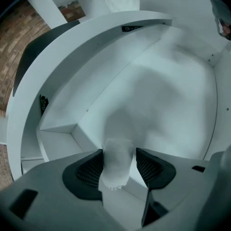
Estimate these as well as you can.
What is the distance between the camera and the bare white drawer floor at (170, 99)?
11 centimetres
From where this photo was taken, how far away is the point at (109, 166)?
9 centimetres
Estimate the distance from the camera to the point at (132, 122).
13 centimetres
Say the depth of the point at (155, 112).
12 centimetres
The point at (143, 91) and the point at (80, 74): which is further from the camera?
the point at (143, 91)
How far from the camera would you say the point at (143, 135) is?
11 centimetres
